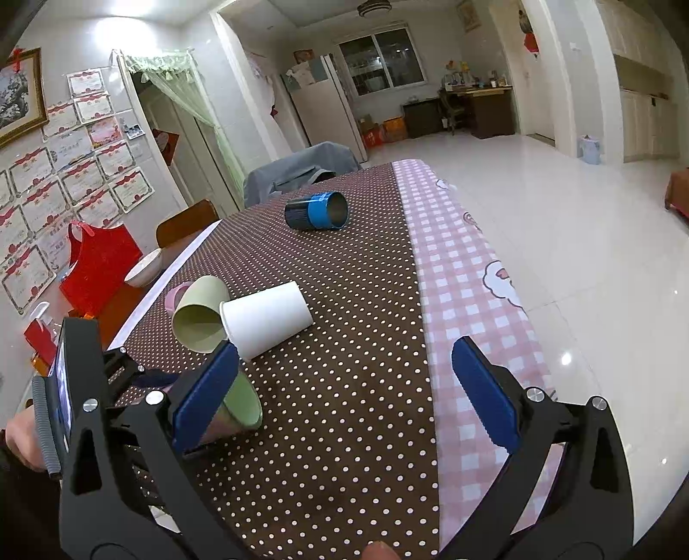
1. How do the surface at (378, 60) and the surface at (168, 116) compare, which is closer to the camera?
The surface at (168, 116)
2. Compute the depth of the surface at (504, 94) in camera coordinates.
8.5 feet
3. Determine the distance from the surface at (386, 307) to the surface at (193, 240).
2.6 feet
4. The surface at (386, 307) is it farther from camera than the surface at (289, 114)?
Nope
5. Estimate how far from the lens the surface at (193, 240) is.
2.6 feet
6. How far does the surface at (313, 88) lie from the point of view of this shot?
10.2 feet
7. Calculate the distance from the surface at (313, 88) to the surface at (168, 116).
6.9 feet
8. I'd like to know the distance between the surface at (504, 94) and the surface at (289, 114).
9.8 feet
